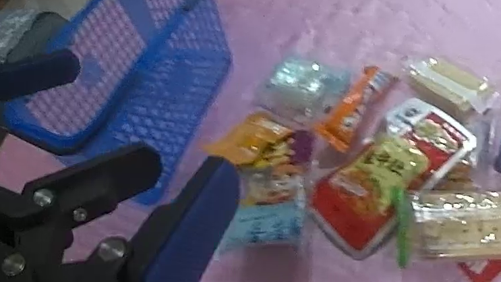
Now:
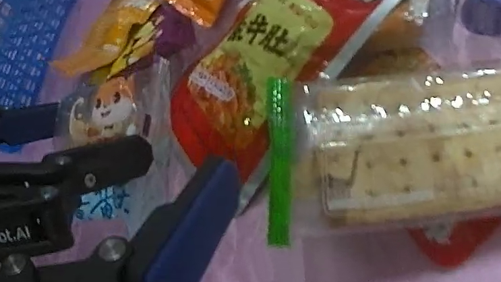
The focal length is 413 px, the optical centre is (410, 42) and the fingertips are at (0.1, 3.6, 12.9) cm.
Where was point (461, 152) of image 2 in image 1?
[492, 228]
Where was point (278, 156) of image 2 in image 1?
[399, 225]
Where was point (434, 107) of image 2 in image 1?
[479, 207]
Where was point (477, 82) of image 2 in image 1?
out of view
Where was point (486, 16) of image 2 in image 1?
out of view
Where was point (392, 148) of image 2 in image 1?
[459, 224]
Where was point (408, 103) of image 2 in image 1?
[466, 204]
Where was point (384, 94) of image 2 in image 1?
[455, 199]
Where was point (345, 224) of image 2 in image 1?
[435, 257]
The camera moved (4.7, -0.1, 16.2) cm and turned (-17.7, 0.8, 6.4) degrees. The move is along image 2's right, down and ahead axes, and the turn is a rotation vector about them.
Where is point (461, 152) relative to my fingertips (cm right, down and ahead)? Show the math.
Match in image 1: (492, 228)
Lens distortion: too large to triangulate
Estimated depth ≈ 13.9 cm
Right of the camera = (x - centre x) * depth / focal length = (461 - 410) * 13.9 / 413 = 1.7 cm
Down from the camera = (y - centre y) * depth / focal length = (152 - 42) * 13.9 / 413 = 3.7 cm
Offset = (right, down, depth) - fingertips = (1.7, 3.7, 13.9) - (0.1, 3.6, 12.9) = (1.6, 0.1, 1.0) cm
Between the fingers? maybe
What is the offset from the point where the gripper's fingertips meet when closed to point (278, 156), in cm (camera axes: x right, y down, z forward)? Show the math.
Match in image 1: (399, 225)
Lens distortion: too large to triangulate
Estimated depth ≈ 14.1 cm
Right of the camera ≈ -4.8 cm
Down from the camera ≈ 4.2 cm
Offset = (right, down, depth) - fingertips = (-4.8, 4.2, 14.1) - (0.1, 3.6, 12.9) = (-4.9, 0.6, 1.2) cm
Between the fingers? maybe
